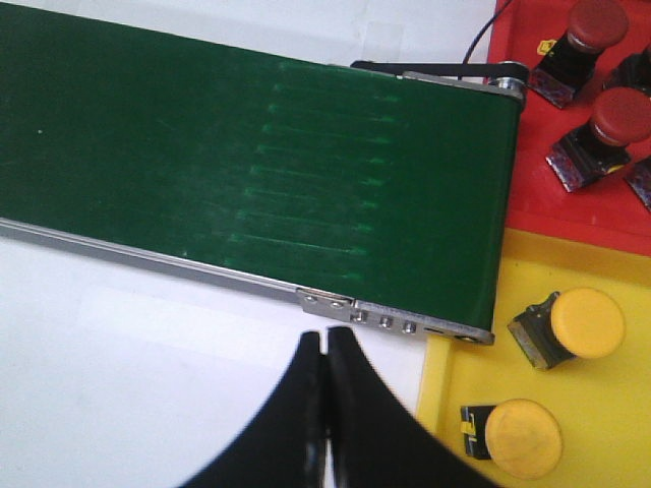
The lateral shift required before the jaws line up with the red tray at column 604, row 216 is 20 cm to the right.
In gripper coordinates, the offset from the fingertips to the yellow tray at column 597, row 399 is 17 cm to the right, 14 cm down and 17 cm forward.
The remaining forward travel before the fingers are even with the long green conveyor belt at column 308, row 178 is 20 cm.
The TCP must translate sideways to align with the yellow button at column 588, row 327, by 14 cm to the right.
To line up with the long green conveyor belt at column 308, row 178, the gripper must shift left.
